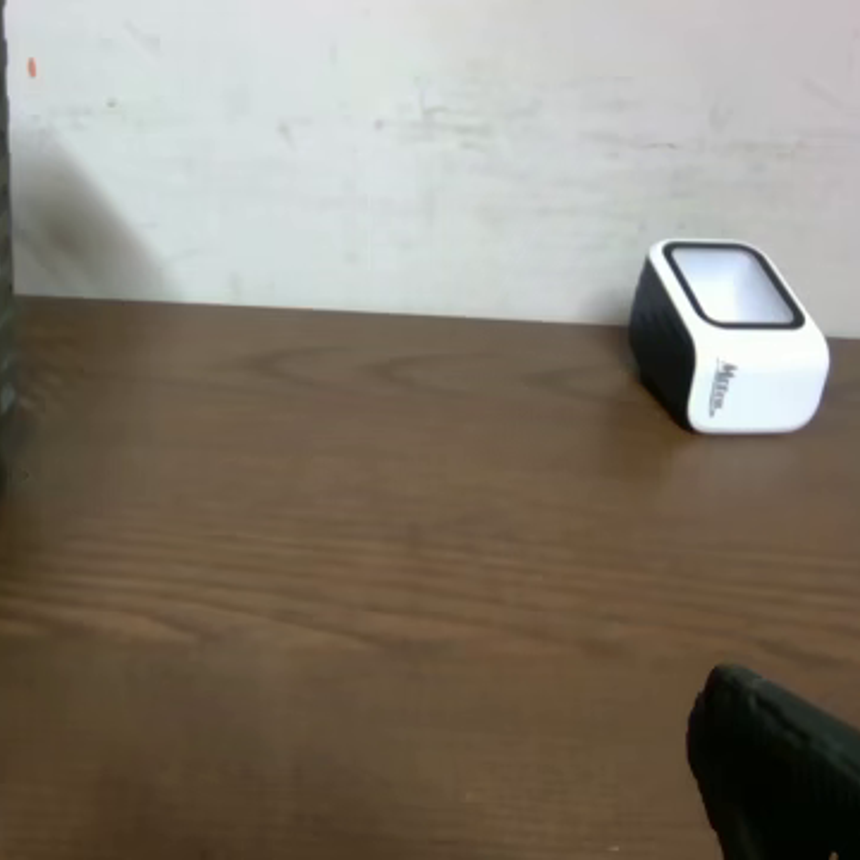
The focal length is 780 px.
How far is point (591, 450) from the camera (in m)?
0.46
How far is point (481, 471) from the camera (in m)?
0.44
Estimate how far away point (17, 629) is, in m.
0.32
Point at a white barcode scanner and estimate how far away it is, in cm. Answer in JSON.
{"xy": [729, 347], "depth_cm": 45.7}
